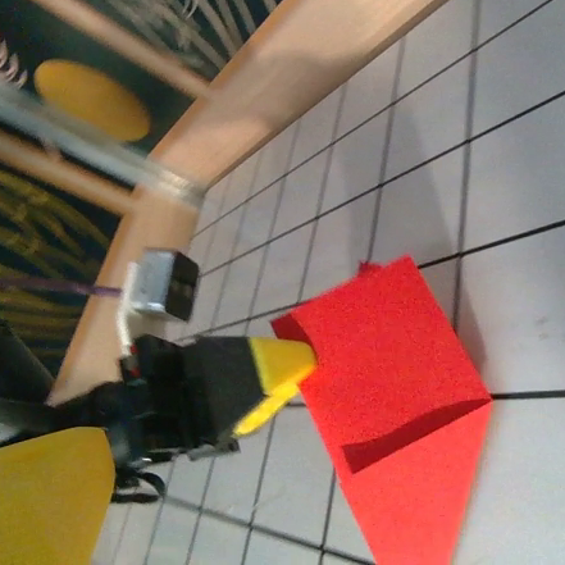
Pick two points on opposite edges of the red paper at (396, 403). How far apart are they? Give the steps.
Actual size: about 14.9 cm
Edge pixels: (341, 286), (458, 533)
Size in pixels = sqrt((458 - 341)^2 + (533 - 286)^2) = 273 px
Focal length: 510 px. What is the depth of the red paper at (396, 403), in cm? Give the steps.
Distance = focal length * actual size / size in pixels = 510 * 14.9 / 273 = 27.8 cm
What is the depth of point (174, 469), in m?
0.577
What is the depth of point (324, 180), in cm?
56.4
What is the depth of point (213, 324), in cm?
65.4
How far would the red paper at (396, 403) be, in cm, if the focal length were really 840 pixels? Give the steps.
Distance = focal length * actual size / size in pixels = 840 * 14.9 / 273 = 45.8 cm
